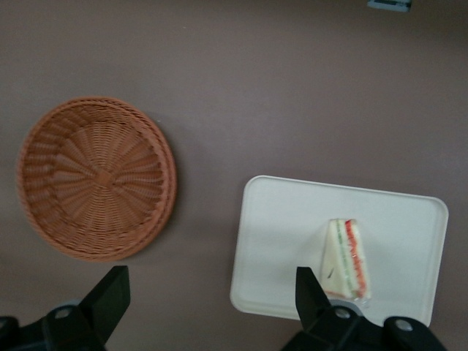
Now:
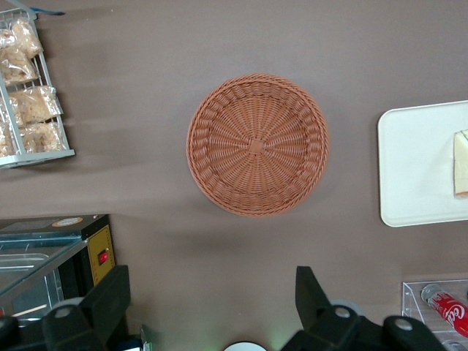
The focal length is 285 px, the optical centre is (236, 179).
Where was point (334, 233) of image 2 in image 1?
[176, 301]
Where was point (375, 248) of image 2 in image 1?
[219, 332]
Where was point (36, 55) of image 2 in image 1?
out of view
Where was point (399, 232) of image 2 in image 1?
[250, 320]
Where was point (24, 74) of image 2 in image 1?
out of view
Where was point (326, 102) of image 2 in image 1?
[195, 149]
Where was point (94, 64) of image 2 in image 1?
out of view
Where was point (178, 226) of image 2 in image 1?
[1, 247]
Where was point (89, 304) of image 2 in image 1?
on the gripper
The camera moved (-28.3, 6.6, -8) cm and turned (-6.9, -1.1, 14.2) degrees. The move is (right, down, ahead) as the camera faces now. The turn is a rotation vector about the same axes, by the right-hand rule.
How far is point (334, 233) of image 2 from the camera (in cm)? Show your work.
Match in image 1: (176, 301)
Lens distortion: small
Corrected for the turn = (176, 301) rotated by (6.9, 1.1, -14.2) degrees = (210, 272)
Disparity in x = 210 - 334 = -124 px
Pixels from centre = 210 - 236 = -26 px
Depth = (focal length · move right - pixels from centre · move ahead) / disparity = (285 · (-28.3) - (-26) · (-8)) / (-124) = (-8065.5 - 208) / (-124) = -8273.5 / (-124) = 66.7 cm
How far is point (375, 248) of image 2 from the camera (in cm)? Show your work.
Match in image 1: (219, 332)
Lens distortion: small
Corrected for the turn = (219, 332) rotated by (6.9, 1.1, -14.2) degrees = (257, 289)
Disparity in x = 257 - 375 = -118 px
Pixels from centre = 257 - 236 = 21 px
Depth = (focal length · move right - pixels from centre · move ahead) / disparity = (285 · (-28.3) - 21 · (-8)) / (-118) = (-8065.5 - (-168)) / (-118) = -7897.5 / (-118) = 66.9 cm
